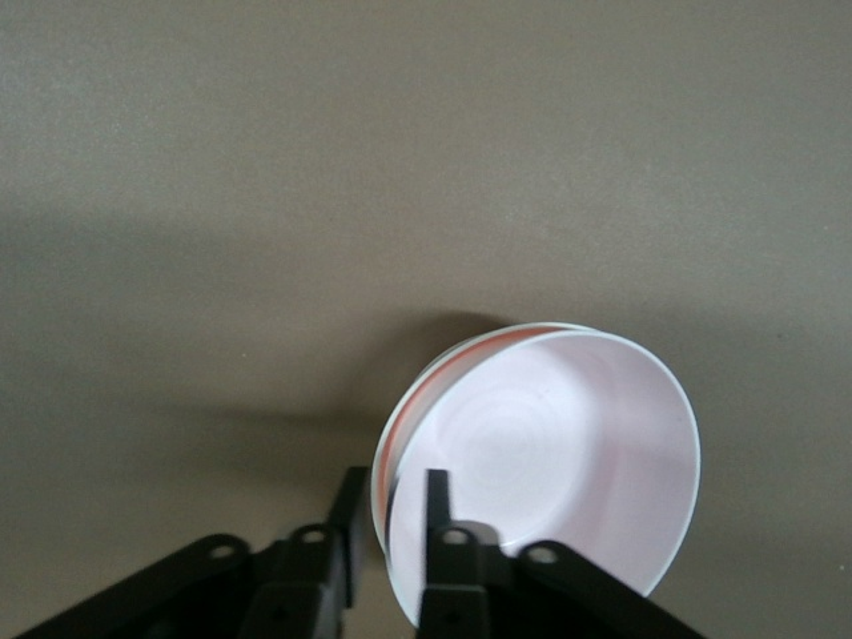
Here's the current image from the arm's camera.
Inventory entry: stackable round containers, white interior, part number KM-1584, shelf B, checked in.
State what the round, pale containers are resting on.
A plain grey-brown surface
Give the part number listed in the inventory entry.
The part number is KM-1584.
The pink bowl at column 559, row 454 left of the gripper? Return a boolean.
false
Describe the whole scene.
A pair of round, pale containers sit nested together on a plain grey-brown surface, with an orange-red band showing between their rims. A black two-fingered gripper reaches in from the bottom, with one finger over the inside of the containers and the other outside them. Soft shadows fall across the surface to the left.
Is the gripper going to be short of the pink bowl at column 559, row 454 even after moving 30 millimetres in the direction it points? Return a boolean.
true
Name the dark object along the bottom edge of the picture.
A black robot gripper
